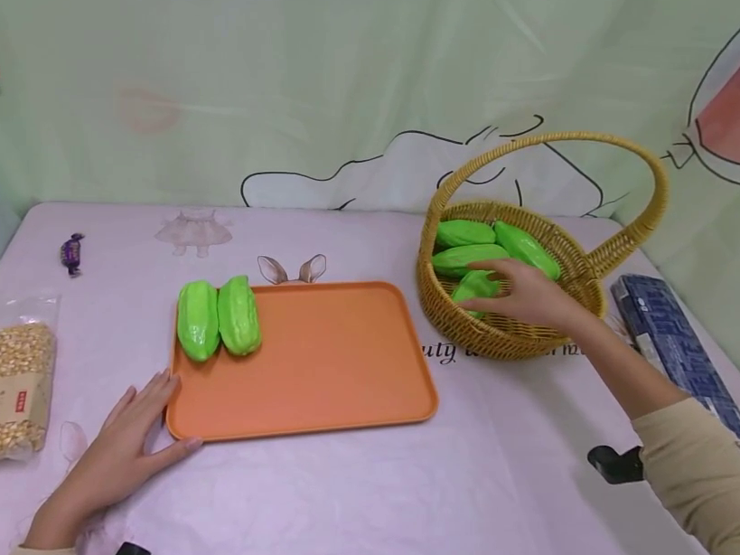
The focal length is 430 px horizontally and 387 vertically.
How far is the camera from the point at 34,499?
0.370 metres

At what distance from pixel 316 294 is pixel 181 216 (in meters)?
0.269

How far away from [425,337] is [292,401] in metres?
0.199

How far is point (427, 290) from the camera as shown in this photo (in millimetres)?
577

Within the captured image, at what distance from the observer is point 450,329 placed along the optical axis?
22.31 inches

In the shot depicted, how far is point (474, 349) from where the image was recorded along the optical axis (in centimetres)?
57.0

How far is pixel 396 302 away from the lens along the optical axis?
60.0 centimetres

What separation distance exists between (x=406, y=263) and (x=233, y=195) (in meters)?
0.299

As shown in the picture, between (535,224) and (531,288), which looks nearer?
(531,288)

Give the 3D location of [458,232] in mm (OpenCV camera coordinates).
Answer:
(125, -71, 636)

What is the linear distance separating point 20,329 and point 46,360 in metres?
0.048

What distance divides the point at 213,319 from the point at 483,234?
0.407 meters

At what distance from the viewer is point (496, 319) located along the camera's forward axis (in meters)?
0.607

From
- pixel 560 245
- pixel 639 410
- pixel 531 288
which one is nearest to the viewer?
pixel 639 410

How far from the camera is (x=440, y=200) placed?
499mm

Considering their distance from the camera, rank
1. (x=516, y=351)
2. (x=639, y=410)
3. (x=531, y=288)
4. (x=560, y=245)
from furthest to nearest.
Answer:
(x=560, y=245), (x=516, y=351), (x=531, y=288), (x=639, y=410)

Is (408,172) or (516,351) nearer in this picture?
(516,351)

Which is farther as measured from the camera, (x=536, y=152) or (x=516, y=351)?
(x=536, y=152)

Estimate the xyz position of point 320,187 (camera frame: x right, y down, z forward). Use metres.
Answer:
(-0.078, -0.158, 0.679)

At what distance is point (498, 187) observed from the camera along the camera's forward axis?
747mm

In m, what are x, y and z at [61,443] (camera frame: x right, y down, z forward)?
(-0.313, 0.187, 0.408)

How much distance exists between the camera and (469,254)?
63.0 cm

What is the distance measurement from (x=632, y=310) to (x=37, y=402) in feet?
2.471
